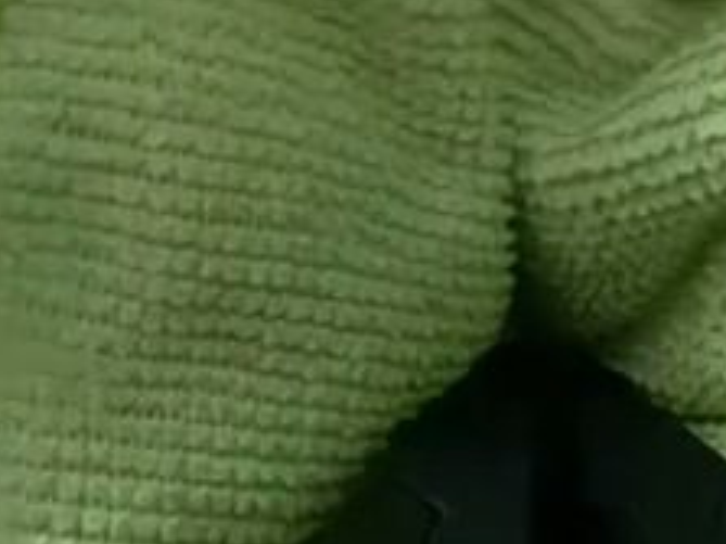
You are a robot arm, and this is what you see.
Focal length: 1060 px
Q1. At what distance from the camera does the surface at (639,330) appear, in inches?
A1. 3.9

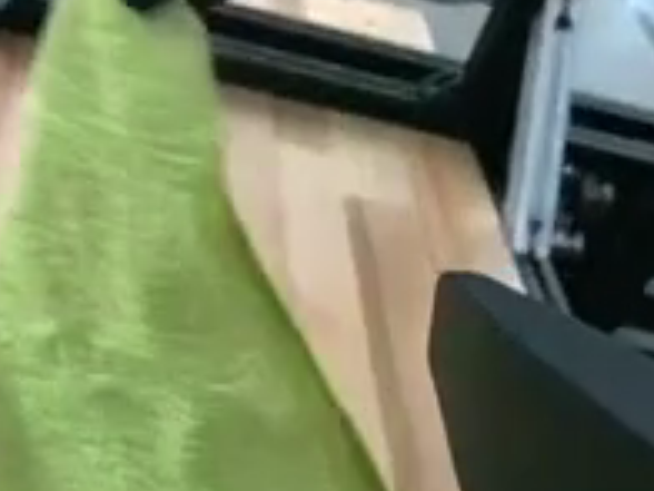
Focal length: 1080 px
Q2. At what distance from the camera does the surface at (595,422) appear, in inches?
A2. 3.2

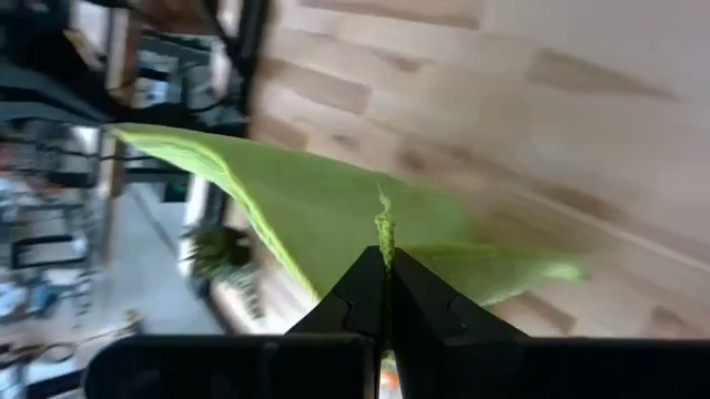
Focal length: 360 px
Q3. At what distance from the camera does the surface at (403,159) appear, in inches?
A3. 18.0

